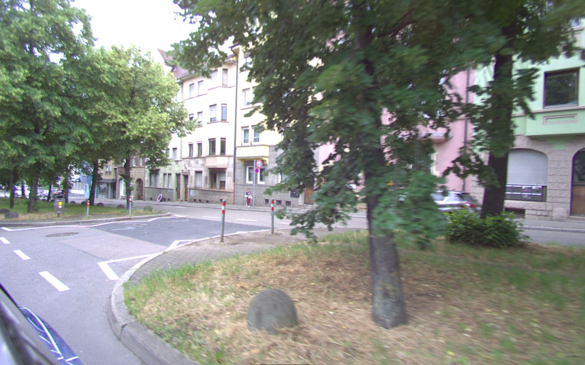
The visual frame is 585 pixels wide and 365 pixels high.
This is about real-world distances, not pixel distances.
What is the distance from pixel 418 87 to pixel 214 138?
27905mm

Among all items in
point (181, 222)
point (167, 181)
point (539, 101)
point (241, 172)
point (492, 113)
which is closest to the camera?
point (539, 101)

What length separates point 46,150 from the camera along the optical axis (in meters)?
15.0

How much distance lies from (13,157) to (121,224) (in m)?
5.22

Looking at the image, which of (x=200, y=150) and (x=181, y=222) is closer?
(x=181, y=222)

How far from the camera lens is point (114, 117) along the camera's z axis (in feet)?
52.7

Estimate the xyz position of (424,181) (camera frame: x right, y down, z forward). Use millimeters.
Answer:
(1110, 0, 2461)

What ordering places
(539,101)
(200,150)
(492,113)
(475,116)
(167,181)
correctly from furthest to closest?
(167,181), (200,150), (475,116), (492,113), (539,101)

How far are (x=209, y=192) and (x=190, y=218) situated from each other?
1454 centimetres

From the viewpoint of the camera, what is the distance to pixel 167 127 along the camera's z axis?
55.3ft

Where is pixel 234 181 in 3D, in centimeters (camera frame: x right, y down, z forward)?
(-495, -3, 2803)

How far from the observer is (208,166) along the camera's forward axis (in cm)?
2969

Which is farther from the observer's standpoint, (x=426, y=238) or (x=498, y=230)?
(x=426, y=238)

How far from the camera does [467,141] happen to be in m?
3.42

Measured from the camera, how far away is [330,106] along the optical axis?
2.43 meters

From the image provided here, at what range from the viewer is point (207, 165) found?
29899mm

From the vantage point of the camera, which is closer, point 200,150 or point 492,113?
point 492,113

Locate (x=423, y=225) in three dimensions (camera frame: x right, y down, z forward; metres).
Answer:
(4.87, 1.55, 10.96)

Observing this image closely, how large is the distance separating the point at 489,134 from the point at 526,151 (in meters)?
13.9

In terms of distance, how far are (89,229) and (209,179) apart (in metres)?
19.0

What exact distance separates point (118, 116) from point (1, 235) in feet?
26.9

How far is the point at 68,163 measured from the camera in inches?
713

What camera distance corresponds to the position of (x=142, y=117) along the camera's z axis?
16.7m
